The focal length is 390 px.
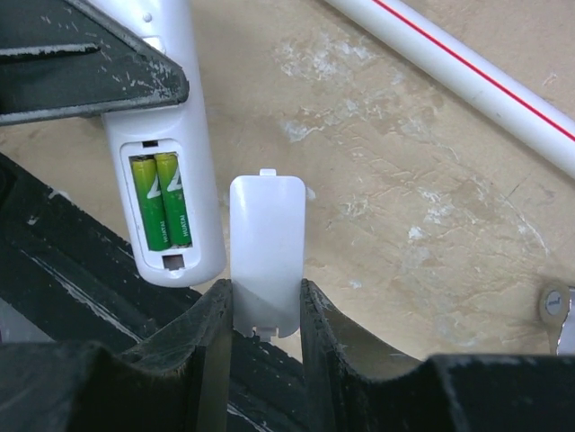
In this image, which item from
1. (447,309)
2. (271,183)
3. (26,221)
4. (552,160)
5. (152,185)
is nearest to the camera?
(271,183)

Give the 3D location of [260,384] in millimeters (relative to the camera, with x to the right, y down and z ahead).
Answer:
(-20, 127, 291)

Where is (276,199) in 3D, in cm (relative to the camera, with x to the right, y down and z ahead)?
(-0.4, -0.6, 14.3)

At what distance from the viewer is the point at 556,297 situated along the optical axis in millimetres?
240

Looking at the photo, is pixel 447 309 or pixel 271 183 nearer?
pixel 271 183

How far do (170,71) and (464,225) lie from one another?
0.688ft

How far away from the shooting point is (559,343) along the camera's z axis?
0.230 m

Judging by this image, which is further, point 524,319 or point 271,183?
point 524,319

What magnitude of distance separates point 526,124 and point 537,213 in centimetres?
6.0

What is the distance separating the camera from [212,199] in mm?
181

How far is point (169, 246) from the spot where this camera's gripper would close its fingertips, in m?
0.058

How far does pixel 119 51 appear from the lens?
0.472 feet

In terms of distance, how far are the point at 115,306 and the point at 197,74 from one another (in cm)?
22.2

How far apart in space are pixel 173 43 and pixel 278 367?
22.9 cm

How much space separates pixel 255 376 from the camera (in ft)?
0.957

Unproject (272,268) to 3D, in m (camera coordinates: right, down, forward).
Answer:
(-0.006, 0.020, 0.146)

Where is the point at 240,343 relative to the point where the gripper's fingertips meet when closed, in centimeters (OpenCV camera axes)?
(-2.9, 6.8, 14.6)

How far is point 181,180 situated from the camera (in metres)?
0.171

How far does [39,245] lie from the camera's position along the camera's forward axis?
0.321 meters

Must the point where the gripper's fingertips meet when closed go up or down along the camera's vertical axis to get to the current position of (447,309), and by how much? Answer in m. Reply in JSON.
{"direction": "down", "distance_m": 0.035}

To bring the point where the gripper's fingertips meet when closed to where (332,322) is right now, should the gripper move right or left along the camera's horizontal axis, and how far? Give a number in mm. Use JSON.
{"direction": "right", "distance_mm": 19}

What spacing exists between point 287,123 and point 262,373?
0.186m

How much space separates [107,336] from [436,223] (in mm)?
267

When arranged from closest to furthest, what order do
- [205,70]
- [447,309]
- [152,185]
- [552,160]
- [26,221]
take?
1. [152,185]
2. [552,160]
3. [447,309]
4. [205,70]
5. [26,221]

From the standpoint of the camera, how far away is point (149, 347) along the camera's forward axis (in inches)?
3.10

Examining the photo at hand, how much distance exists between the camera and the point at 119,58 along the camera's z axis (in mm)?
144

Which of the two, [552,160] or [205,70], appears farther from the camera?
[205,70]
